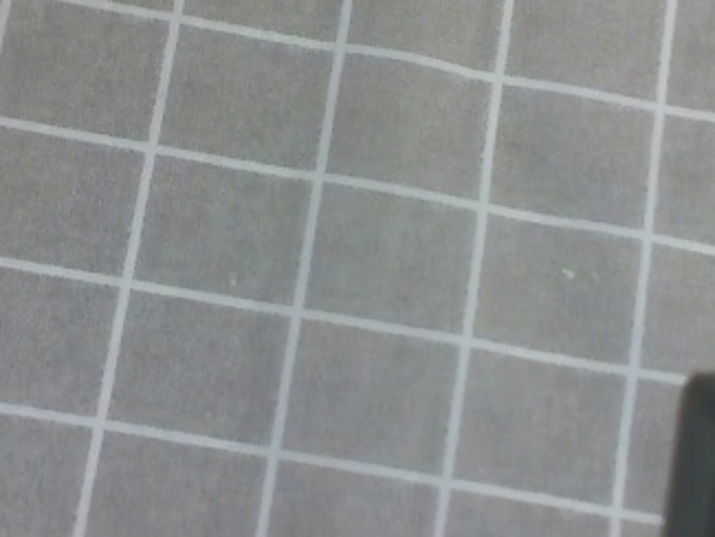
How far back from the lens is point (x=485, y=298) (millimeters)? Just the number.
377
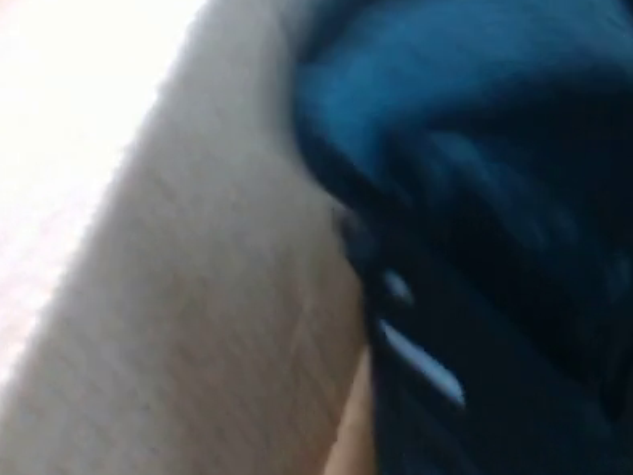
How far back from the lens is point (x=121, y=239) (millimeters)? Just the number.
150
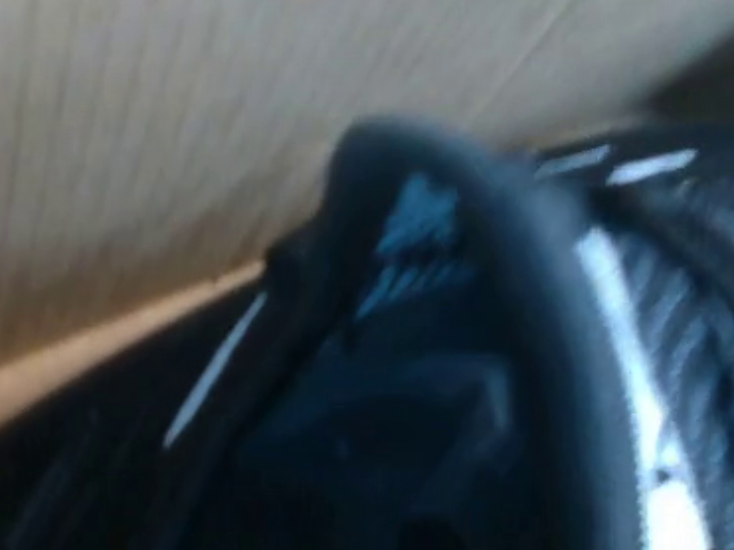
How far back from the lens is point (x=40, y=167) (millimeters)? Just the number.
130
